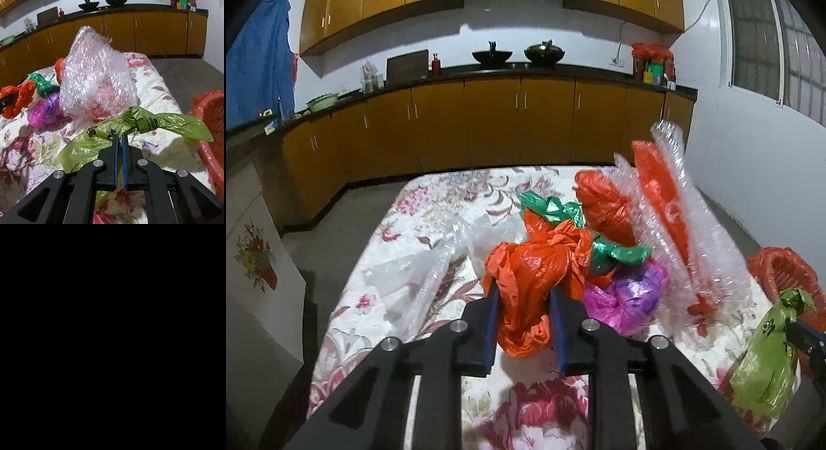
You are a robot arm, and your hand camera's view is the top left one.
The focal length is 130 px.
**Question:** the camera and the green bag at 100,136 more than 0.08 m apart? Answer in JSON.
**Answer:** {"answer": true}

**Question:** the camera and the spot at pixel 100,61 more than 0.4 m apart? Answer in JSON.
**Answer:** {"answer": false}

**Question:** the camera and the spot at pixel 151,74 more than 0.7 m apart? Answer in JSON.
**Answer:** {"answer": false}

**Question:** the camera and the spot at pixel 118,88 more than 0.093 m apart? Answer in JSON.
**Answer:** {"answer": true}

**Question:** the camera and the spot at pixel 45,176 more than 0.26 m apart? Answer in JSON.
**Answer:** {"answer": false}

